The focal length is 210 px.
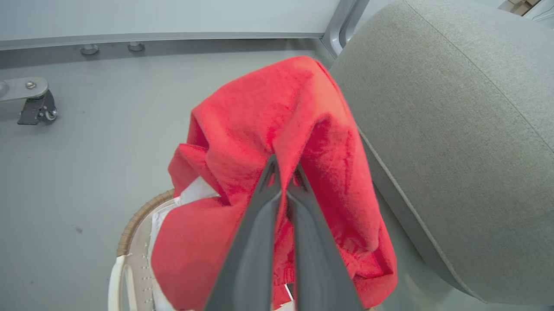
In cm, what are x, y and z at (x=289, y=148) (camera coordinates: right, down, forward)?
(0.5, 0.0, 9.1)

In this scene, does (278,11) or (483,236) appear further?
(278,11)

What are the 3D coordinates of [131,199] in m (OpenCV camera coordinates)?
(-0.258, 0.090, 0.364)

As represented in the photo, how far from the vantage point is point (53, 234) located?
0.31 meters

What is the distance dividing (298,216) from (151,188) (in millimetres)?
394

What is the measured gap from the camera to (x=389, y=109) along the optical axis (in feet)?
1.24

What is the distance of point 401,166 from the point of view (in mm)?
386

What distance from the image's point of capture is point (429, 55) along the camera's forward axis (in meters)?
0.32

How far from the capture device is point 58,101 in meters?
0.40

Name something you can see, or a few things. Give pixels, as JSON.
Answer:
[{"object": "red clothing", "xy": [277, 142]}]

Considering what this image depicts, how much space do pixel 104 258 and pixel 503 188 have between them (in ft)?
1.94

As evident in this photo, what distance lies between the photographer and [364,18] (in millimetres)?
695

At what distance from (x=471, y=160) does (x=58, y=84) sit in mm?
768

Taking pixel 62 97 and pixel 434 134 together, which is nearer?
pixel 434 134

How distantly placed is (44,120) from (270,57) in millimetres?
556

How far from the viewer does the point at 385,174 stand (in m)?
0.42

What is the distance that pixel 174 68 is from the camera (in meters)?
0.53

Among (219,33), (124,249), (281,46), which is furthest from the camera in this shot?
(281,46)
